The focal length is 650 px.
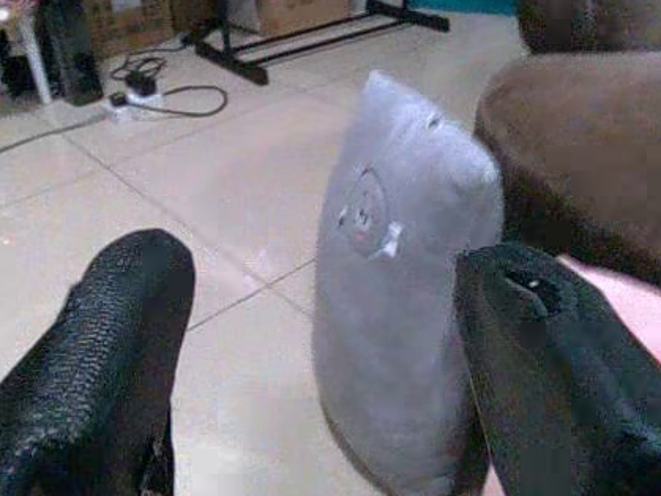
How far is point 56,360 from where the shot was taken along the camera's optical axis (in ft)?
0.205

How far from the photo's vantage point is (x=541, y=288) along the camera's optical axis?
8.0 cm

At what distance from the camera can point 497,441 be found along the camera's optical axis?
90mm

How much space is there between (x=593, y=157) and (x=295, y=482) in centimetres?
46.1

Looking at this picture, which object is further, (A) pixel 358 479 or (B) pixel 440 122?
(A) pixel 358 479

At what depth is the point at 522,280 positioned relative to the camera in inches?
3.27

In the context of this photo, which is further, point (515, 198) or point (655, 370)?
point (515, 198)

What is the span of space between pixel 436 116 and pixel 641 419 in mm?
515

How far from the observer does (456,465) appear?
655mm

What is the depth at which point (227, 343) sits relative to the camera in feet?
2.890

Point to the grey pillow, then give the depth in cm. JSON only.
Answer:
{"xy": [403, 286], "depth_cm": 54.6}

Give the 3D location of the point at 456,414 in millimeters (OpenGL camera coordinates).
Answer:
(116, -154, -610)

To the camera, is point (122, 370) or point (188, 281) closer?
point (122, 370)

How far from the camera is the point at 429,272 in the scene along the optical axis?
52.9cm

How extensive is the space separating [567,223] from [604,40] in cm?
26.5

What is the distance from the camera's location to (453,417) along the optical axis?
0.611m

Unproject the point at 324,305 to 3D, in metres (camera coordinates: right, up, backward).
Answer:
(-0.007, -0.059, -0.658)

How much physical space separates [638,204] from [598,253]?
47 millimetres
